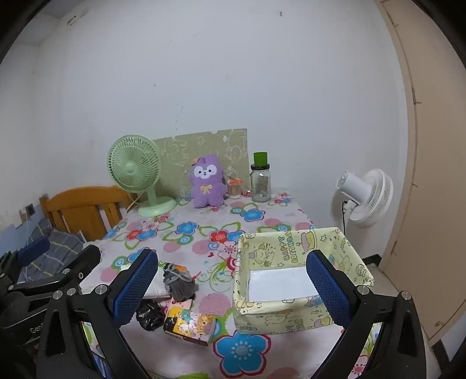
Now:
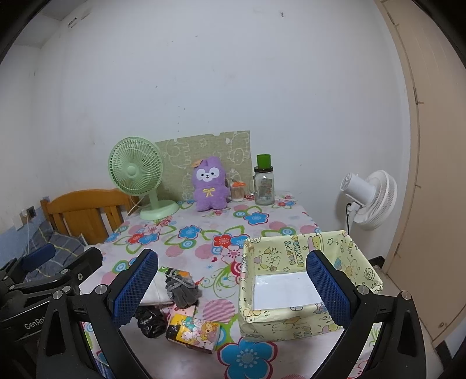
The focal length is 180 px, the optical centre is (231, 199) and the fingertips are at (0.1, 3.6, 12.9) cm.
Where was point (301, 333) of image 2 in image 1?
[294, 326]
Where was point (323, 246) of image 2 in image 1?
[316, 243]
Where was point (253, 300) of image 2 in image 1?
[248, 294]
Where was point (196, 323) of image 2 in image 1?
[192, 316]
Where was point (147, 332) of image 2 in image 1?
[145, 325]
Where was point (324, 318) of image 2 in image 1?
[315, 312]
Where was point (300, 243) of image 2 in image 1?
[293, 239]
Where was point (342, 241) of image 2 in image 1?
[335, 237]
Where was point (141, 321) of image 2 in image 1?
[140, 314]
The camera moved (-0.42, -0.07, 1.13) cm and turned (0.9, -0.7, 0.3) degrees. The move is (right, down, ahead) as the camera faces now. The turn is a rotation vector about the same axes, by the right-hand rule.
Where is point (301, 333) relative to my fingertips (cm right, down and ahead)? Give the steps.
In image 1: (294, 326)
Lens distortion: too large to triangulate
Depth ~ 18.8 cm
Right of the camera ~ 9.9 cm
Down from the camera ~ 18.9 cm
From the fingertips = (right, down, depth) - fingertips = (9.9, 18.9, 18.8) - (0.1, 3.6, 12.9) = (9.8, 15.3, 5.9) cm
Would closing now pinch that exact spot? no
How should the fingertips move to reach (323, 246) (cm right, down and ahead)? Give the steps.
In image 1: (316, 243)
Lens distortion: too large to triangulate
Depth ~ 29.7 cm
Right of the camera ~ 17.2 cm
Down from the camera ~ 8.8 cm
From the fingertips = (right, down, depth) - fingertips = (17.2, 8.8, 29.7) - (0.1, 3.6, 12.9) = (17.1, 5.2, 16.8) cm
Would closing now pinch that exact spot? no
